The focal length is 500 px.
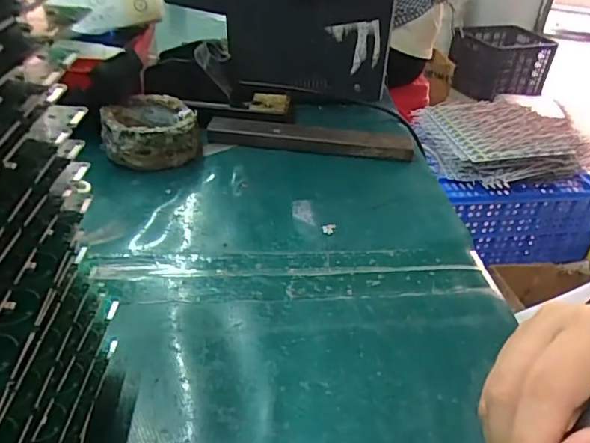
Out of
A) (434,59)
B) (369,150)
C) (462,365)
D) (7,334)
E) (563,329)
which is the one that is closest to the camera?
(7,334)

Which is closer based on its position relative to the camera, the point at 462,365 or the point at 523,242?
the point at 462,365

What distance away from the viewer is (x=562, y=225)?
1.15 metres

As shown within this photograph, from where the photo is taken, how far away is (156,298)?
33.7 cm

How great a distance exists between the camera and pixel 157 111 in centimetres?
50.5

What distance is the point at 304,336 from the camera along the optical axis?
0.32 m

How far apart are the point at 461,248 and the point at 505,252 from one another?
2.764 ft

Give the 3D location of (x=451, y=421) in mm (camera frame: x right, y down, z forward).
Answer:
(86, 110, 271)

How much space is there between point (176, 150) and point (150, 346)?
210 millimetres

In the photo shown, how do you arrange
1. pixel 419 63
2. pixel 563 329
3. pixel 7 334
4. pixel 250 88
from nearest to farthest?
pixel 7 334 < pixel 563 329 < pixel 250 88 < pixel 419 63

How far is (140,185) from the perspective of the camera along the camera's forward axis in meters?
0.44

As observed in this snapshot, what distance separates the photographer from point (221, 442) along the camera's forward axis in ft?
0.85

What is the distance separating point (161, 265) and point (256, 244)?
7.1 centimetres

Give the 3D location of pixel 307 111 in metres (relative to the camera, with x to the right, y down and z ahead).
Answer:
(0.015, -0.124, 0.567)

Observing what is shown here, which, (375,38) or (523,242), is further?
(523,242)

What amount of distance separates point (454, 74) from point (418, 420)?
7.587 feet

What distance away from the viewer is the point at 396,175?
485 mm

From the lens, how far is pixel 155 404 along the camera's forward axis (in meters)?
0.28

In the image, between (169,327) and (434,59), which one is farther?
(434,59)

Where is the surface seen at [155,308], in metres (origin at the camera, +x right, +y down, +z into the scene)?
(-0.089, 0.056, 0.330)

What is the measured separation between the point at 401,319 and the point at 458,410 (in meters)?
0.07

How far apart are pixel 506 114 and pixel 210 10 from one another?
35.90 inches

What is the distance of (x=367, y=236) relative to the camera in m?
0.40
